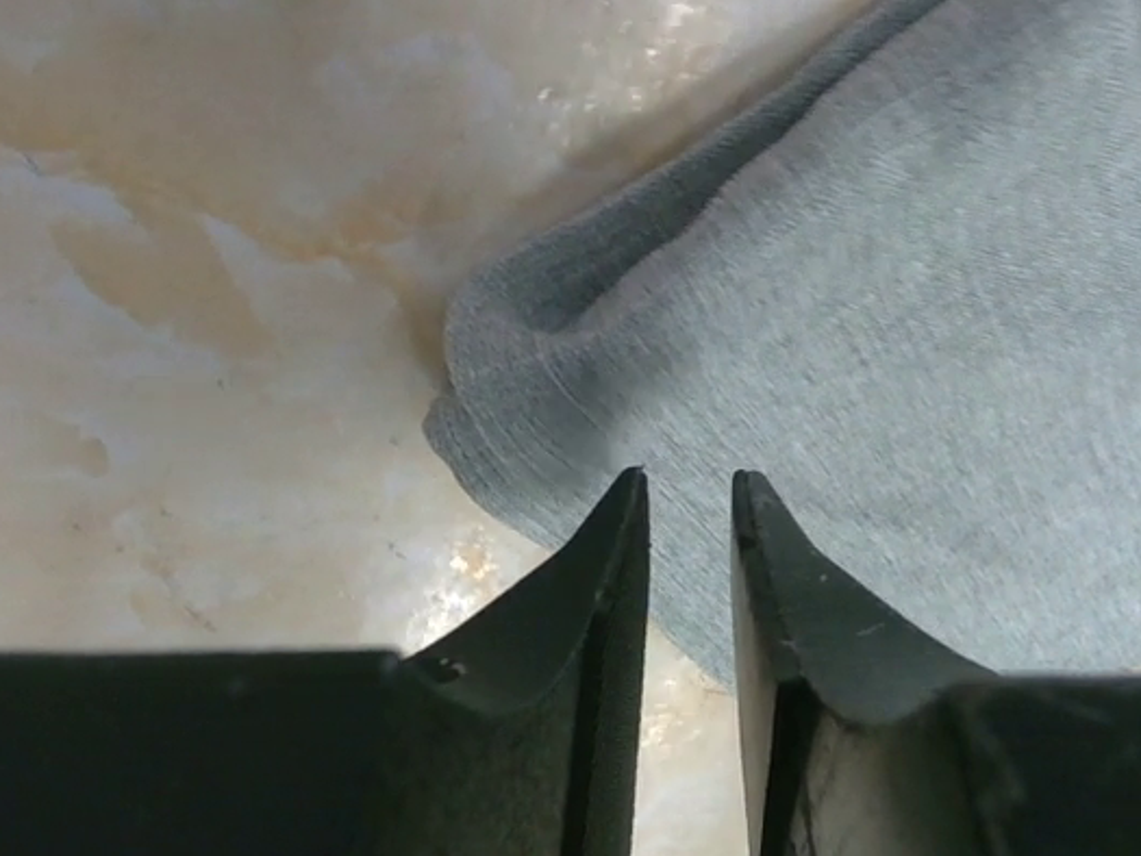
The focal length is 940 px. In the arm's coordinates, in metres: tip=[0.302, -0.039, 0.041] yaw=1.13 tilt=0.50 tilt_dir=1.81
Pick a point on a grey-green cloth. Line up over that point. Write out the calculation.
Grey-green cloth: at (1120, 266)
Spot straight below the gripper: (636, 412)
Error right in the picture ≈ 0.108 m
Error up in the picture ≈ 0.011 m
Picture right, in the arm's axes = (cos(yaw), sin(yaw)) = (cos(1.13), sin(1.13)) = (0.427, 0.904)
Picture up, in the arm's axes = (-sin(yaw), cos(yaw)) = (-0.904, 0.427)
Move = error right × picture right + error up × picture up = 0.108 × (0.427, 0.904) + 0.011 × (-0.904, 0.427) = (0.036, 0.102) m
Goal = tip + move = (0.302, -0.039) + (0.036, 0.102) = (0.338, 0.063) m
Length of the move = √(0.036² + 0.102²) = 0.108 m
Already lined up (within 0.02 m)? 0.108 ≥ 0.02, so no
